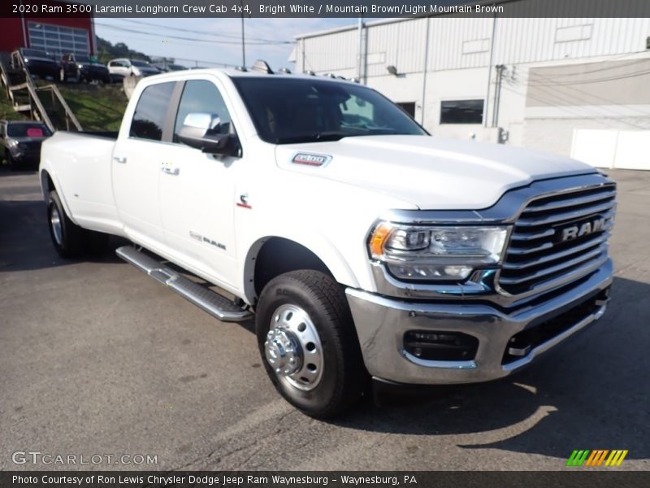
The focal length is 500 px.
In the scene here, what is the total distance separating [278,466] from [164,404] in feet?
2.98

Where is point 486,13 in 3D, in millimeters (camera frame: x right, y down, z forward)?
(8317, -11878, 25969)

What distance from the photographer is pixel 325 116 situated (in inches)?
147

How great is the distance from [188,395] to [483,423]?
1.76 metres

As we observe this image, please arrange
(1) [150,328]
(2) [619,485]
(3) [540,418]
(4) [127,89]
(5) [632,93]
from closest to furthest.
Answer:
(2) [619,485] < (3) [540,418] < (1) [150,328] < (5) [632,93] < (4) [127,89]

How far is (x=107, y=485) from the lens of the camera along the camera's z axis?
2.37m

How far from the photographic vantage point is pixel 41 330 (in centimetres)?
407

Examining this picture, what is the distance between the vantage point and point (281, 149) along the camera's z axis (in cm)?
307

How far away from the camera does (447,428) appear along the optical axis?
111 inches

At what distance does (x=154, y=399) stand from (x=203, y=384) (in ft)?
1.05

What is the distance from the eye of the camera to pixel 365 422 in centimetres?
286

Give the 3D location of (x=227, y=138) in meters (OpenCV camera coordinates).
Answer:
(-0.62, -0.67, 3.20)

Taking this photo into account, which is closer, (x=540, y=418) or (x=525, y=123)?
(x=540, y=418)

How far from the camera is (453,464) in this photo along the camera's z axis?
2.52 meters

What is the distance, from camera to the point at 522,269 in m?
2.39

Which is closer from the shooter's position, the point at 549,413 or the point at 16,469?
the point at 16,469

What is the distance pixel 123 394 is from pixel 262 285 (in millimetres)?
1097

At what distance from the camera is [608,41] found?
2272 centimetres

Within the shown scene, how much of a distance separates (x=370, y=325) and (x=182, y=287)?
1938 millimetres

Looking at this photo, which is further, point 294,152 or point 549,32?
point 549,32

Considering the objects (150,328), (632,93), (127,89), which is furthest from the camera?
(127,89)

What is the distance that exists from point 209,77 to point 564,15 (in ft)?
83.0

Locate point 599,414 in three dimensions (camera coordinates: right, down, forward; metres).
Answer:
(1.60, 1.00, 2.95)
